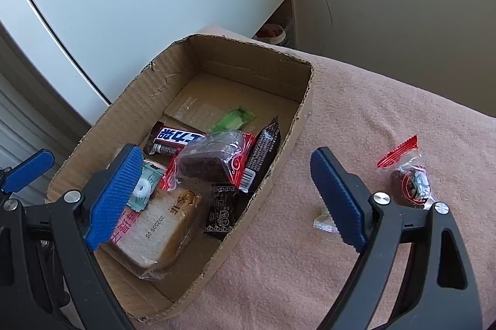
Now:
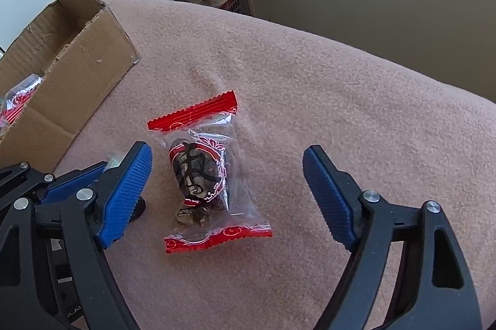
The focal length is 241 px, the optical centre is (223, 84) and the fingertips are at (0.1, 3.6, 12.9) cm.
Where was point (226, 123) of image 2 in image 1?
[417, 158]
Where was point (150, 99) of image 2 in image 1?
[344, 145]
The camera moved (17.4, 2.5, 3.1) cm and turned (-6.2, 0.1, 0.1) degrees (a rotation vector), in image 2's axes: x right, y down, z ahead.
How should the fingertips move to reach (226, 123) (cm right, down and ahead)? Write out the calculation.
In image 1: (417, 158)
Lens distortion: too large to triangulate
Depth ≈ 13.6 cm
Right of the camera = (x - centre x) × depth / focal length = (226 - 223) × 13.6 / 241 = 0.2 cm
Down from the camera = (y - centre y) × depth / focal length = (123 - 84) × 13.6 / 241 = 2.2 cm
From the fingertips = (right, down, depth) - fingertips = (0.2, 2.2, 13.6) - (0.1, 3.6, 12.9) = (0.1, -1.4, 0.7) cm
Would closing now pinch that exact spot? maybe
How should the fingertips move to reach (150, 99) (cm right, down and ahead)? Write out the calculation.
In image 1: (344, 145)
Lens distortion: too large to triangulate
Depth ≈ 18.3 cm
Right of the camera ≈ -5.8 cm
Down from the camera ≈ 1.2 cm
From the fingertips = (right, down, depth) - fingertips = (-5.8, 1.2, 18.3) - (0.1, 3.6, 12.9) = (-5.9, -2.4, 5.4) cm
Would closing now pinch that exact spot? no
